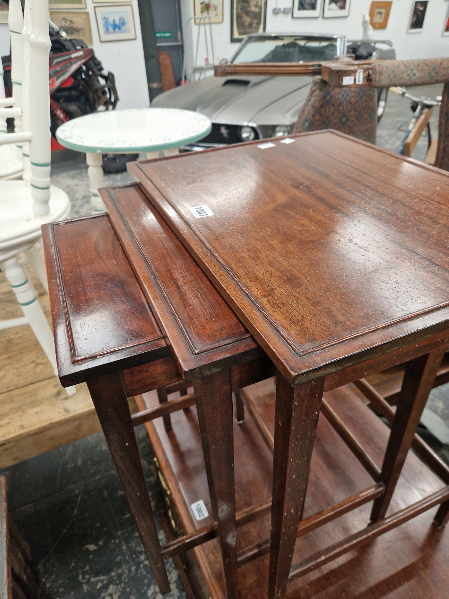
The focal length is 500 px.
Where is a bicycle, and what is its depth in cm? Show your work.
Location: (417, 114)
Edge pixels: (409, 155), (418, 97)
Apparent span = √((418 - 409)² + (155 - 97)²) = 59 px
Physical span ≈ 56.0 cm
Distance from the camera = focal length · physical span / apparent span = 500 · 56.0 / 59 = 474.6 cm
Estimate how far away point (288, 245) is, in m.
1.901
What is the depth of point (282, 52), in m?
5.950
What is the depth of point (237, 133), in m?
4.965
